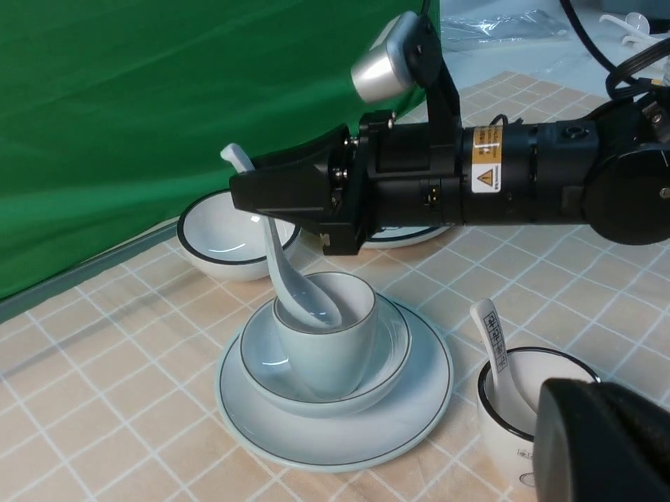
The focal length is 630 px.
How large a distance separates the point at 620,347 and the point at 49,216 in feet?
1.719

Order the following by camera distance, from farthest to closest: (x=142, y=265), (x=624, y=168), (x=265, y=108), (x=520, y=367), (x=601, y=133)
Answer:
(x=265, y=108)
(x=142, y=265)
(x=520, y=367)
(x=601, y=133)
(x=624, y=168)

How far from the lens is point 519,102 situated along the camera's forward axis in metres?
0.894

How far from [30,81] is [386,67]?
388 millimetres

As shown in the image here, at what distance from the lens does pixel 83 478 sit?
438 mm

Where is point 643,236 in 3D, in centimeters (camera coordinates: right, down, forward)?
(15.8, -0.7, 32.2)

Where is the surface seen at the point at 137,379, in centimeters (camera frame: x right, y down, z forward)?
(-15.8, 10.3, 50.8)

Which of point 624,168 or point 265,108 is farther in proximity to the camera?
point 265,108

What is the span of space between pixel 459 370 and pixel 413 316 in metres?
0.058

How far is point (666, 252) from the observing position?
0.607 metres

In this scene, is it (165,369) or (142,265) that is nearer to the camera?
(165,369)

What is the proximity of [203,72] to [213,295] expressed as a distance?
24.0 cm

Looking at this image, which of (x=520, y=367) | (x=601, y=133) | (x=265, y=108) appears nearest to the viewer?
(x=601, y=133)

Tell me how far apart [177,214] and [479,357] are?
369 mm

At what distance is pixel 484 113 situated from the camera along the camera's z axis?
0.874 meters

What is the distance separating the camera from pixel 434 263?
60.9 centimetres

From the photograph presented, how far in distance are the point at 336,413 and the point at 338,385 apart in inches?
0.94

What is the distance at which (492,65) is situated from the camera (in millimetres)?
1013

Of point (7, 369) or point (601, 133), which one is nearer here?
point (601, 133)

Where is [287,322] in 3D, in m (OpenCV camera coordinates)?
(-0.033, 0.050, 0.442)

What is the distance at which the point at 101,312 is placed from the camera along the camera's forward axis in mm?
576

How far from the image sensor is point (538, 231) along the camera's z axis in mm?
643

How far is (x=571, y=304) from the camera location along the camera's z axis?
1.816 feet
